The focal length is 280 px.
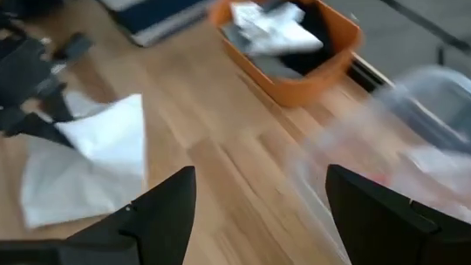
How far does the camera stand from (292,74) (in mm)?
398

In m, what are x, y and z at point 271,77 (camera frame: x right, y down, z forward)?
(0.051, -0.076, 0.393)

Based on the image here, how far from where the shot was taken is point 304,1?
0.43 metres

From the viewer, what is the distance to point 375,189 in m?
0.08

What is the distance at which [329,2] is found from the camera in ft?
5.90

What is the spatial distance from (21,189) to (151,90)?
0.23 metres

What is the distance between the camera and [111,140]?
1.107 feet

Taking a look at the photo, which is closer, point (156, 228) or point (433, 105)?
point (156, 228)

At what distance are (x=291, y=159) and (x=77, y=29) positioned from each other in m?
0.49

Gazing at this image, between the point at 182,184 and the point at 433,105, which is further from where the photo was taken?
the point at 433,105

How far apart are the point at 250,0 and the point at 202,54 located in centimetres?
12.0

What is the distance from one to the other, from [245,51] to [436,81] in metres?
0.24

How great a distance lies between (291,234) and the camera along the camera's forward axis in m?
0.33

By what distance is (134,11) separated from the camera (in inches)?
17.13

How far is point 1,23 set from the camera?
567 mm

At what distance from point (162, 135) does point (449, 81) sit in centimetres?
34.6

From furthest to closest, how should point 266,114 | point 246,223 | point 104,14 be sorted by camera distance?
point 104,14 > point 266,114 > point 246,223

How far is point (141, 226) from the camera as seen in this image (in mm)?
62

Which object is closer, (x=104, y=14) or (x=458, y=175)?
(x=458, y=175)

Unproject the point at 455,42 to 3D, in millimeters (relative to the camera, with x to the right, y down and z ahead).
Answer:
(1238, -508, 1545)

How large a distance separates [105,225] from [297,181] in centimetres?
32.4

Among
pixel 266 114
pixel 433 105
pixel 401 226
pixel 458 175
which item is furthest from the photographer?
pixel 266 114

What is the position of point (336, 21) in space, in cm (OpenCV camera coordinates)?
(14.6, -15.8, 39.8)
